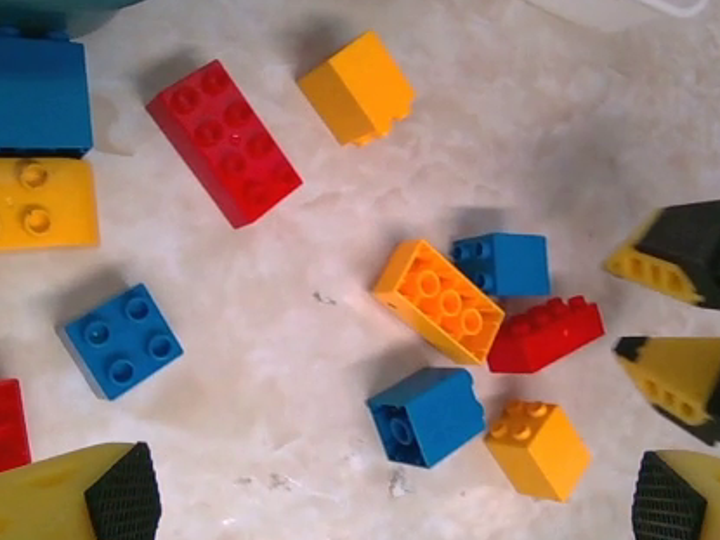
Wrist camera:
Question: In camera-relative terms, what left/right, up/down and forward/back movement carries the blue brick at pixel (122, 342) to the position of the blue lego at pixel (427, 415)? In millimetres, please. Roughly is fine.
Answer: Right: 113 mm, down: 42 mm, forward: 57 mm

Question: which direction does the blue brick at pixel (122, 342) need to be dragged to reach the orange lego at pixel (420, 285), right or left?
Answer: Right

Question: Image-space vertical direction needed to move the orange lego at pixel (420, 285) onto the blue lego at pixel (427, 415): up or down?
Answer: Down

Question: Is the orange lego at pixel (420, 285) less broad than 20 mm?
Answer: No

